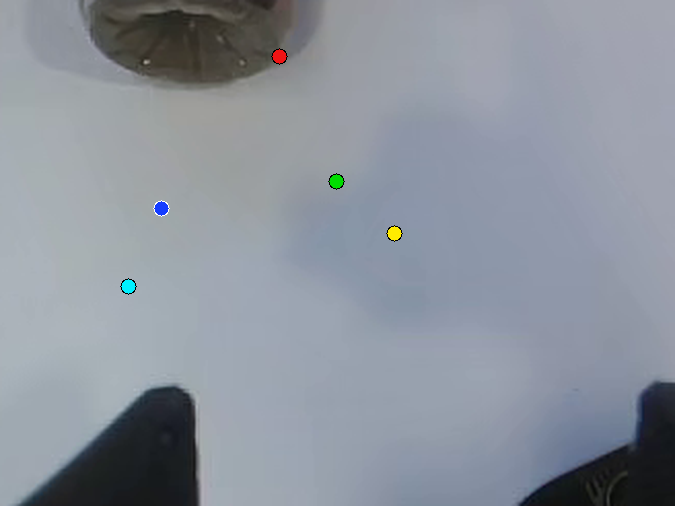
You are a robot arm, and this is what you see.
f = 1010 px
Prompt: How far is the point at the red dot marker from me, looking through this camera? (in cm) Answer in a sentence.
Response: The point at the red dot marker appears at a camera distance of 29.6 cm.

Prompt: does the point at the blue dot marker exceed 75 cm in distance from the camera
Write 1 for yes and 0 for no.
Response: 0

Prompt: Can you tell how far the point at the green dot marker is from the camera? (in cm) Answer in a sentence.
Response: The estimated depth of the point at the green dot marker from the camera is 31.4 cm.

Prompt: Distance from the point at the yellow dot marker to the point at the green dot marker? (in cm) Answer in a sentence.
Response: The point at the green dot marker and the point at the yellow dot marker are 2.4 cm apart.

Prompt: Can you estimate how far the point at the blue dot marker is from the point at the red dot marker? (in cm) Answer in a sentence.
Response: distance from the point at the red dot marker to the point at the blue dot marker is roughly 5.9 cm

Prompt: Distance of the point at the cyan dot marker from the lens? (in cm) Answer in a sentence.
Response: The estimated depth of the point at the cyan dot marker from the camera is 30.5 cm.

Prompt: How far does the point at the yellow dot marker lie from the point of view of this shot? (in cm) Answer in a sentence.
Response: From the viewpoint of this photo, the point at the yellow dot marker is 31.2 cm away.

